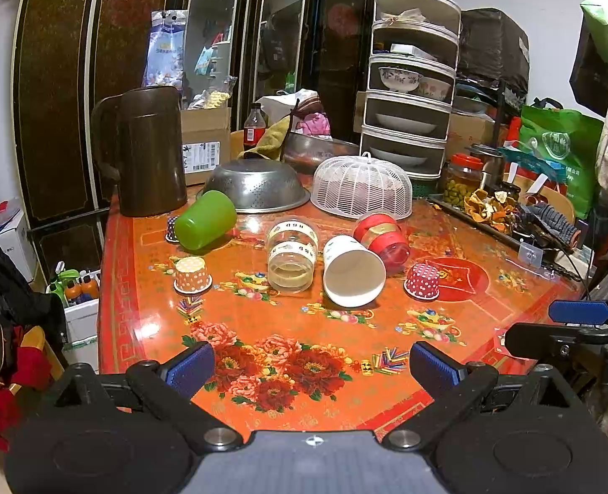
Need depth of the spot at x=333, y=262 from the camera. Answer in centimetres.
The camera is 33.4 cm from the spot at x=333, y=262.
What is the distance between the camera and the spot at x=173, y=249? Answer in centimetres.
Looks like 46.1 cm.
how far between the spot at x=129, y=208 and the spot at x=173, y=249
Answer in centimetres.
Best guess: 20.4 cm.
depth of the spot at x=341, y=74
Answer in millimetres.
That's 1378 mm.
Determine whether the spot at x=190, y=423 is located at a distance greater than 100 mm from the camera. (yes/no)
No
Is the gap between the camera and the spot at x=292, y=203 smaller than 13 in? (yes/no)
No
